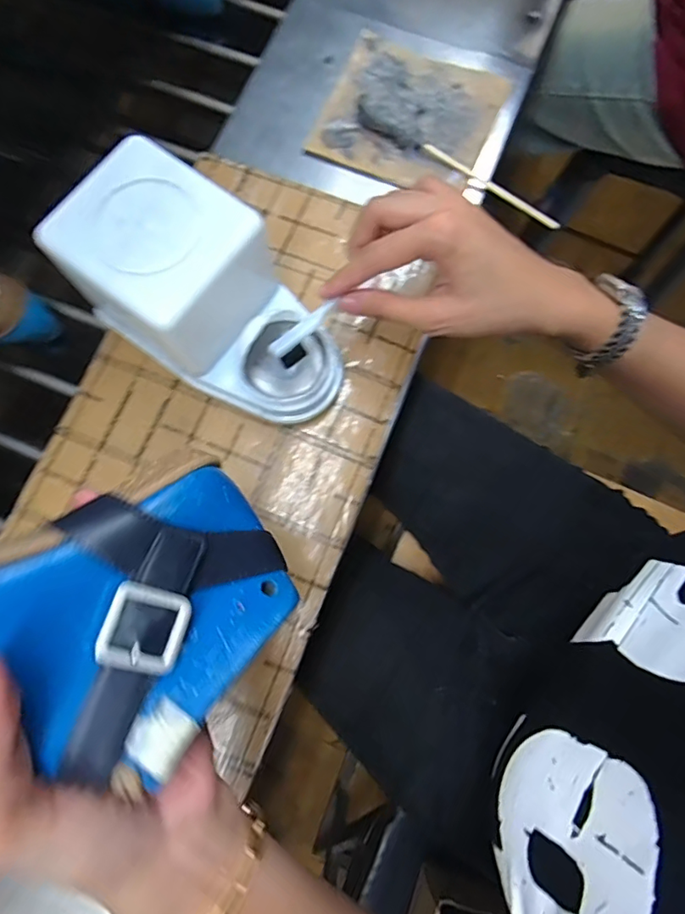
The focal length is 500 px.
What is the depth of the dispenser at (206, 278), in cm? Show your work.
Endpoints: (68, 193), (341, 386)
Actual size ≈ 23.0 cm
Size in pixels = sqrt((341 - 68)^2 + (386 - 193)^2) = 334 px
Depth = focal length * actual size / size in pixels = 500 * 23.0 / 334 = 34.4 cm
